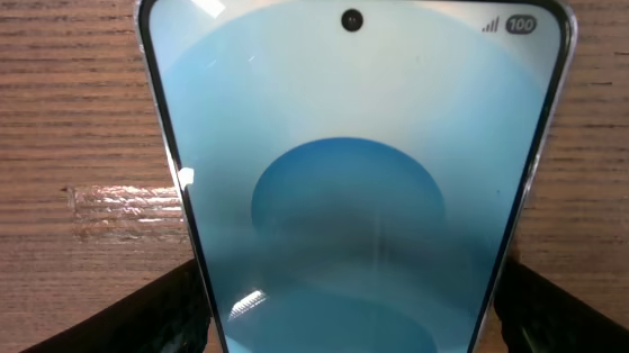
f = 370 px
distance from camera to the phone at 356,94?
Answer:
About 0.064 m
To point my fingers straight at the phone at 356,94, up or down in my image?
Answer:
Up
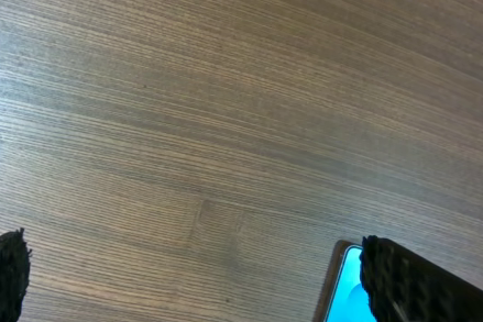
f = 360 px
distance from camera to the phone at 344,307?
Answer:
About 0.314 m
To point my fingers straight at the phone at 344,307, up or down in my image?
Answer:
Down
